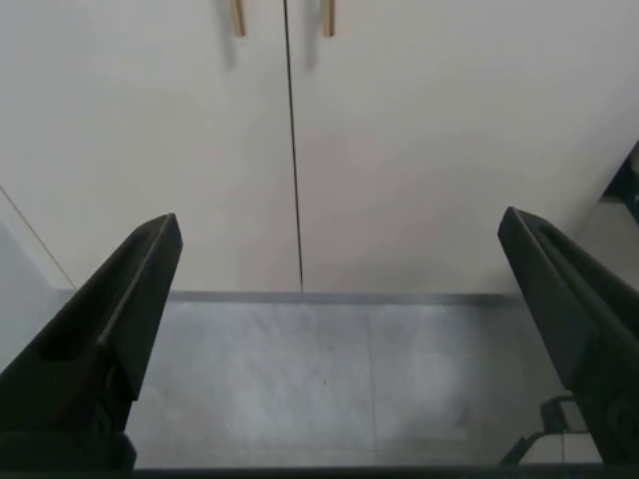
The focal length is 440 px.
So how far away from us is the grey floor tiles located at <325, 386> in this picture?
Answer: Close to 79.3 centimetres.
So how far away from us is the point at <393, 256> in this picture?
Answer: Close to 70.1 centimetres.
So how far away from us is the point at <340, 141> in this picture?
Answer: Close to 52.8 centimetres.
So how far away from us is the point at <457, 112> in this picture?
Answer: Close to 49.7 centimetres.
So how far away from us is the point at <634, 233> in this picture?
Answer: Close to 63.6 centimetres.
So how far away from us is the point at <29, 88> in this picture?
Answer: Close to 46.3 centimetres.
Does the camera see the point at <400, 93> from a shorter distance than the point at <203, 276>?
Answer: Yes
